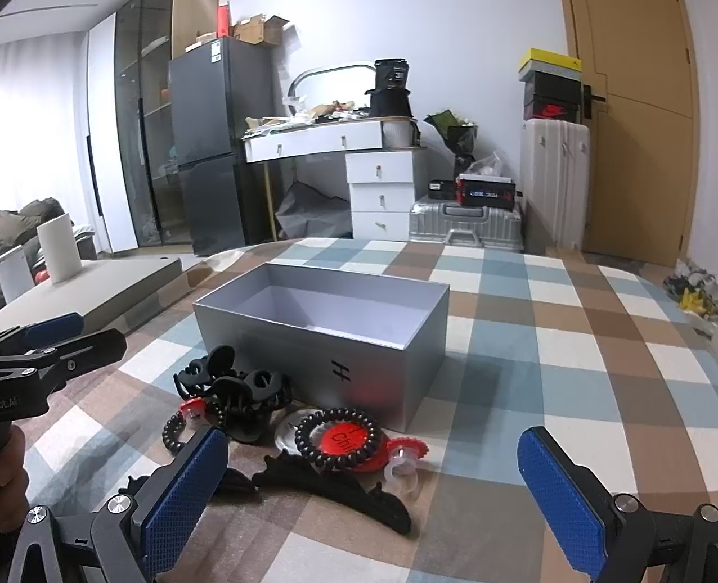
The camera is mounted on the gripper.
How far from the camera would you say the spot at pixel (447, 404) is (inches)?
8.9
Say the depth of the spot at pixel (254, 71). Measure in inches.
71.7
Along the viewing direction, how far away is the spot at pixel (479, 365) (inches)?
10.4
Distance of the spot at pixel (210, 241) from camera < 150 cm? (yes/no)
No.
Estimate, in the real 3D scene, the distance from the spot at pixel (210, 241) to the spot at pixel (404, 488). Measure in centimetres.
225.7
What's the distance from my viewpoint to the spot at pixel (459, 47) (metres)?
1.554
